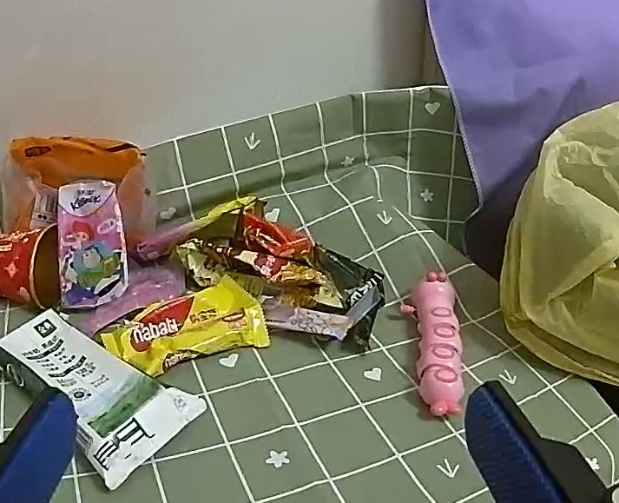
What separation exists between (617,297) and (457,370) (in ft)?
0.421

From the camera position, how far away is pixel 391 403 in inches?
14.29

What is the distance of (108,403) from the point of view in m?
0.306

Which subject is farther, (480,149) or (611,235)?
(480,149)

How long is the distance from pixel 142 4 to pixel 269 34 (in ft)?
0.422

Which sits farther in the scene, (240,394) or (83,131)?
(83,131)

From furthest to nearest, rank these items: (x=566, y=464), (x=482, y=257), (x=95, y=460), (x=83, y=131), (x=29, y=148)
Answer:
(x=482, y=257)
(x=83, y=131)
(x=29, y=148)
(x=95, y=460)
(x=566, y=464)

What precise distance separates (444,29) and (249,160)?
0.243m

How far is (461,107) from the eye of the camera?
508 millimetres

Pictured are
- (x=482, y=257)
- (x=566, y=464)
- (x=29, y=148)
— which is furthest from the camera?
(x=482, y=257)

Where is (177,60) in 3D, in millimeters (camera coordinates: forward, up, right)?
(482, 184, -124)

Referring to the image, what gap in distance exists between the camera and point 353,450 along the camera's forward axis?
323 millimetres

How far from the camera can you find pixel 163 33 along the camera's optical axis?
1.523 ft

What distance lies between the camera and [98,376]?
32.9cm

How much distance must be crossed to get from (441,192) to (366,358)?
0.240 m

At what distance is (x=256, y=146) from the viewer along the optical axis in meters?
0.502

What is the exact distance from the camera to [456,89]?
1.667 ft

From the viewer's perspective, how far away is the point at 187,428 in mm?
330

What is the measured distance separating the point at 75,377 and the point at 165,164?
0.241 metres

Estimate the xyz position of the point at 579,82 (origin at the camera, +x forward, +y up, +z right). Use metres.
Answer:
(0.502, 0.179, 0.291)

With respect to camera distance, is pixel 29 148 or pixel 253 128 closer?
pixel 29 148

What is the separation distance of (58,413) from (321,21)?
503mm

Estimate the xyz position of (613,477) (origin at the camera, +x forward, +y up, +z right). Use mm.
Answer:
(318, -160, 223)
